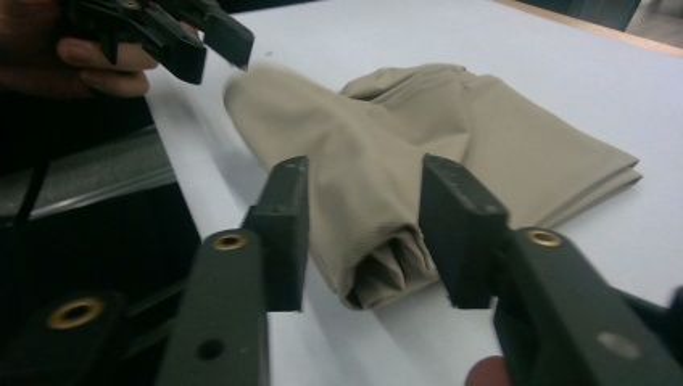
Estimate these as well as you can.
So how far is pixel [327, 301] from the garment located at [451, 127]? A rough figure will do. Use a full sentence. In the real scene, pixel [327, 301] and the garment located at [451, 127] are separated by 15 cm, point to point.
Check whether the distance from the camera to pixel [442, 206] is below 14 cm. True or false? true
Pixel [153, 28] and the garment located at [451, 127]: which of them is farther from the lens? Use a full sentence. Ranking pixel [153, 28] and the garment located at [451, 127] by depth, the farther comes out as the garment located at [451, 127].
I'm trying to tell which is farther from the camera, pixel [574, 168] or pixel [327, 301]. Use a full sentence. Of pixel [574, 168] and pixel [327, 301], the camera is farther from pixel [574, 168].
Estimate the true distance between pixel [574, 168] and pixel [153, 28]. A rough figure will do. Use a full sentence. A string stretched from pixel [574, 168] to pixel [153, 28] would measure 27 cm.
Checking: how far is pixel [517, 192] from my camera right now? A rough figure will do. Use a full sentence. Looking through the camera, pixel [517, 192] is about 22 cm away.
